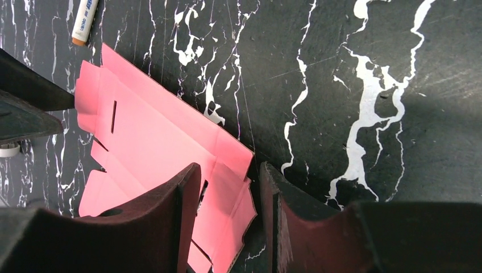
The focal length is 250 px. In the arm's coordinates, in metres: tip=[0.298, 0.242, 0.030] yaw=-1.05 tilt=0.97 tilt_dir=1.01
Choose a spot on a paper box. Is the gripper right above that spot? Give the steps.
Paper box: pixel (153, 142)
Going straight down, the gripper lands at: (235, 166)
Offset right in the picture ≈ -0.083 m
Offset up in the picture ≈ 0.013 m
Picture right, in the arm's axes = (cos(yaw), sin(yaw)) = (cos(-1.05), sin(-1.05)) = (0.498, -0.867)
Picture up, in the arm's axes = (-sin(yaw), cos(yaw)) = (0.867, 0.498)
Move = offset right × picture right + offset up × picture up = -0.083 × (0.498, -0.867) + 0.013 × (0.867, 0.498) = (-0.030, 0.078) m
Goal = tip + move = (0.298, 0.242) + (-0.030, 0.078) = (0.268, 0.320) m
Length of the move = √((-0.030)² + 0.078²) = 0.084 m
Lined up (within 0.02 m)? 0.084 ≥ 0.02, so no
